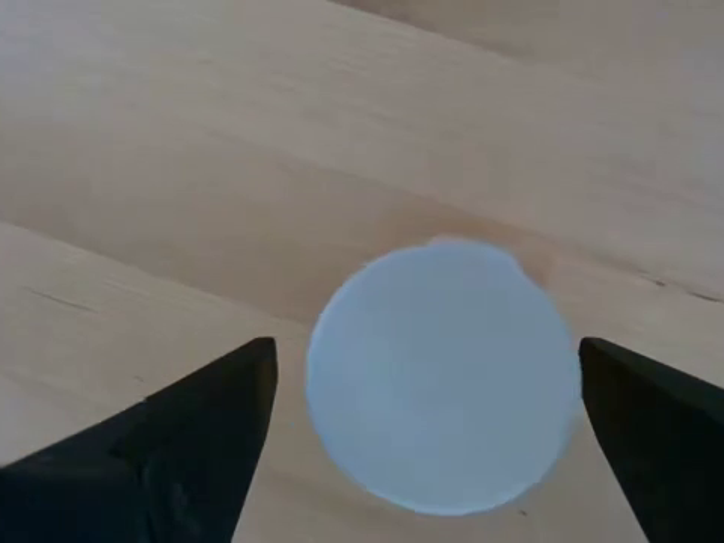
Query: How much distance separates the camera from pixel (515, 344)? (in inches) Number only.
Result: 3.0
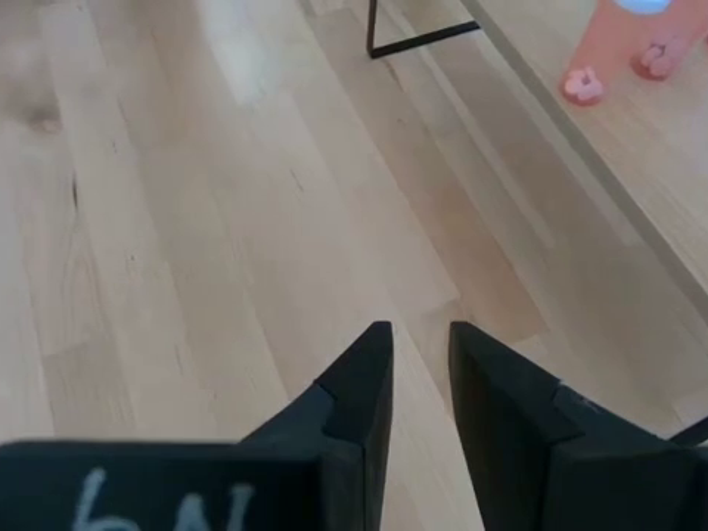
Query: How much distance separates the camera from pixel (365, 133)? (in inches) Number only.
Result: 16.4
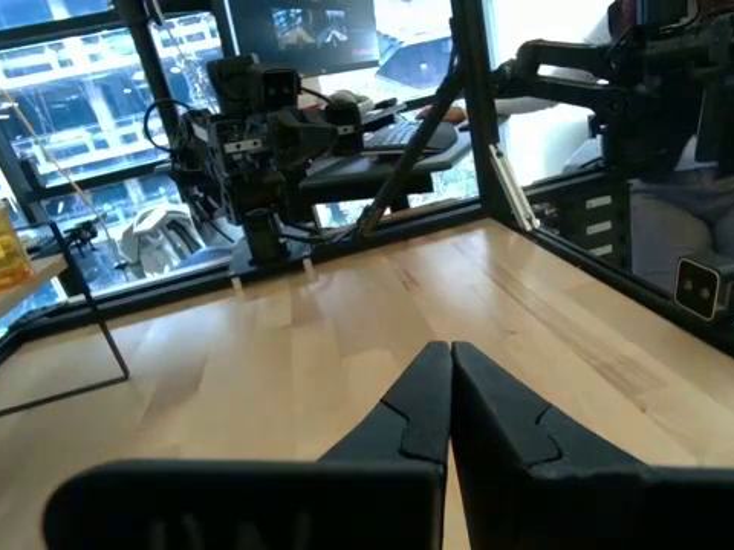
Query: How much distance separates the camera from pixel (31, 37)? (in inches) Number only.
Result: 112.6
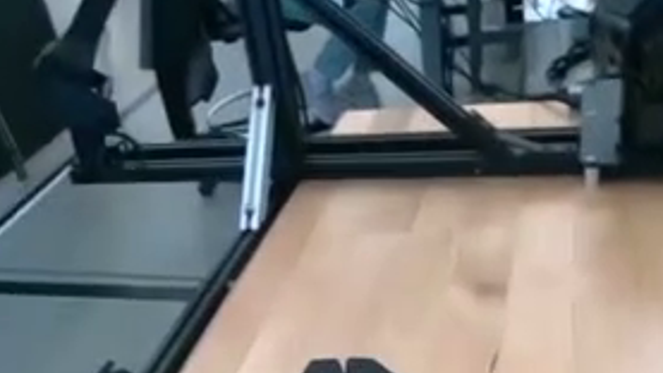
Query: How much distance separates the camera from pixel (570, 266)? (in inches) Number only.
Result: 25.1
